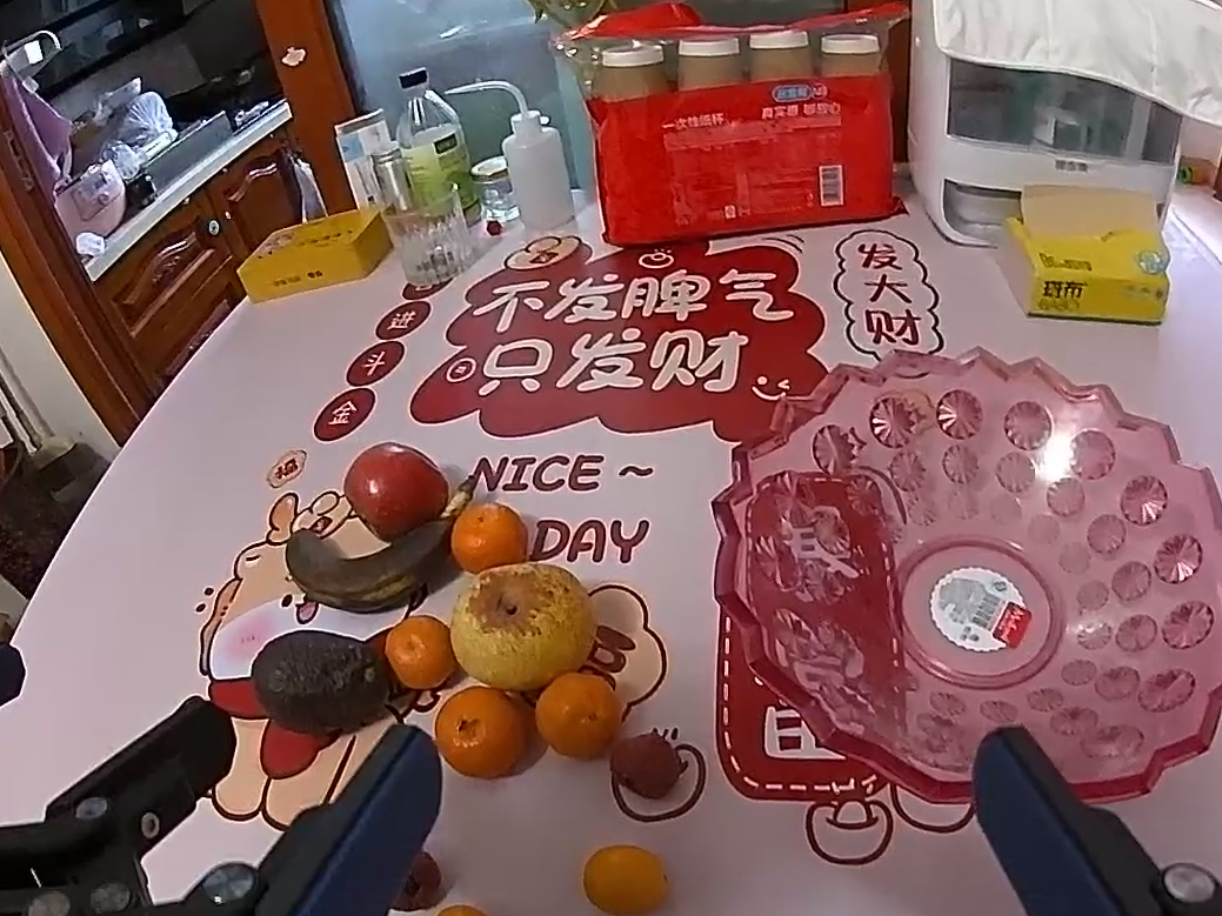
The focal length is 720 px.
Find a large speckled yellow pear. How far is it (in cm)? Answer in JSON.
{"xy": [525, 622], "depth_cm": 32.4}
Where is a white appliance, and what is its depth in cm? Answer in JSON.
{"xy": [1060, 65], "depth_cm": 43.4}
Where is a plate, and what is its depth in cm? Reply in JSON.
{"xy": [962, 547], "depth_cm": 39.3}
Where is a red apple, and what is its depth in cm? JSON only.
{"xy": [394, 483], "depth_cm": 39.7}
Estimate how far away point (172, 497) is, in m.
0.499
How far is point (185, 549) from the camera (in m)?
0.455
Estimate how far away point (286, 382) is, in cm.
58.1
